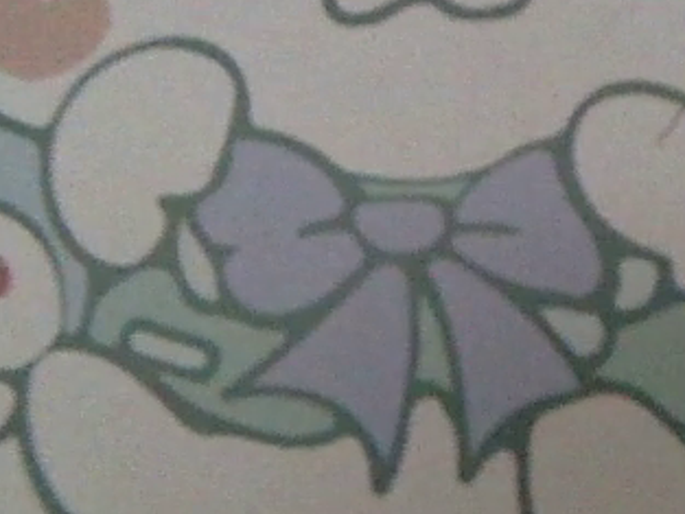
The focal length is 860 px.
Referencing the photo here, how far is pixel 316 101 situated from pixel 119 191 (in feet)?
0.04

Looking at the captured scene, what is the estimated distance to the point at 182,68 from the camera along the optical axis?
4.7 centimetres

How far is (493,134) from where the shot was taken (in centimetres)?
4.2

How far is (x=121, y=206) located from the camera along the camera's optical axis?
46mm

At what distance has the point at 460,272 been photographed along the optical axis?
4.1 cm

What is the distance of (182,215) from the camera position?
4.5 centimetres

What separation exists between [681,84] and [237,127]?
0.02 metres

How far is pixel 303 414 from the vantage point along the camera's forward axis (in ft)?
0.14

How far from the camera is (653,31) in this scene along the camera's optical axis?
0.04 meters

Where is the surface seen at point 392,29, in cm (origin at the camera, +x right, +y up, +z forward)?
(0.3, 1.2, 4.4)

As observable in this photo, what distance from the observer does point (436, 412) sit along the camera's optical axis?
0.130ft

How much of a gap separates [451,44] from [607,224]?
0.01 metres

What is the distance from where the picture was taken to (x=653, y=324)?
38mm

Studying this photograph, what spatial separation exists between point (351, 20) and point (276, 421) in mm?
21

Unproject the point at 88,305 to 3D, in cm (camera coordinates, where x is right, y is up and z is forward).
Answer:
(-1.3, -0.3, 4.6)

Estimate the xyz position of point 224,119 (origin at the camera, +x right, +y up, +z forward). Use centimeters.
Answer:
(-0.6, 0.7, 4.6)
